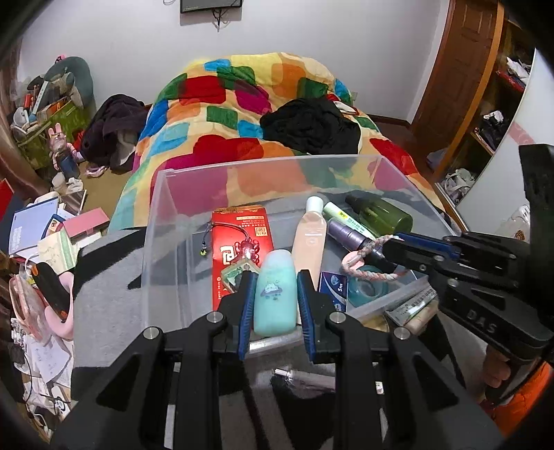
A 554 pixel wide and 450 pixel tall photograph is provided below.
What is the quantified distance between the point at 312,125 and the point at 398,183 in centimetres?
44.6

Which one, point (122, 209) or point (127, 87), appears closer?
point (122, 209)

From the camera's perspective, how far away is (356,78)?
149.3 cm

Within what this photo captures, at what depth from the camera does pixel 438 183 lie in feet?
3.965

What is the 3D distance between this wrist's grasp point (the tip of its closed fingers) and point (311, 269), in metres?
0.067

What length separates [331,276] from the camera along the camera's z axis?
7.44 inches

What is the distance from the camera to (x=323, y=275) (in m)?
0.189

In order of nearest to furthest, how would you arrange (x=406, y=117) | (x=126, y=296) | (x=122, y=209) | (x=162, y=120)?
(x=126, y=296) < (x=122, y=209) < (x=162, y=120) < (x=406, y=117)

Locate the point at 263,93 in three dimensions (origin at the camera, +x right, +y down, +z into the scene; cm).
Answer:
(-5.1, -46.9, 66.5)

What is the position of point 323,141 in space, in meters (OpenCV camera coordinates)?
(0.136, -0.243, 0.587)

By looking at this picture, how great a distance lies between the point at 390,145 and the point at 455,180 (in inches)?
39.41

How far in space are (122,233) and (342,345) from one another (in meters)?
0.266

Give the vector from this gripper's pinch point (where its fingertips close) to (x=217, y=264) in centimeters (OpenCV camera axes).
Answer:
(-4.9, -0.1, 3.7)

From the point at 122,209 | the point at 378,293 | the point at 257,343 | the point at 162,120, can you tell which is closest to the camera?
the point at 257,343

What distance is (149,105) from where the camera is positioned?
827 mm

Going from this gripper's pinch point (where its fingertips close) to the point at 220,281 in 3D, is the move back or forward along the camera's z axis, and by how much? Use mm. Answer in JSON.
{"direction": "forward", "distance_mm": 24}

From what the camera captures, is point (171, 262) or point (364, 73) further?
point (364, 73)

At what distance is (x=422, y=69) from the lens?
4.535ft

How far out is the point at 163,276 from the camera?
12.9cm

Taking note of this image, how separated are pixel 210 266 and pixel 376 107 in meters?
2.303

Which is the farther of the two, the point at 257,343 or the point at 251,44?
the point at 251,44

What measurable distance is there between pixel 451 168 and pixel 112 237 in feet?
5.790

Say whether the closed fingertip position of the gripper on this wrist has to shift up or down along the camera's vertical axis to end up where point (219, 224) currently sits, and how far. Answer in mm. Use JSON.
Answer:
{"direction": "up", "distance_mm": 34}

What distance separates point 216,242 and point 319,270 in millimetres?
96

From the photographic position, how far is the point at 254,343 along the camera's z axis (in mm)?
97

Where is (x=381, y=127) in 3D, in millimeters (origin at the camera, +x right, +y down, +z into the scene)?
(1071, -981, 1838)

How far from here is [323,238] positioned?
0.687ft
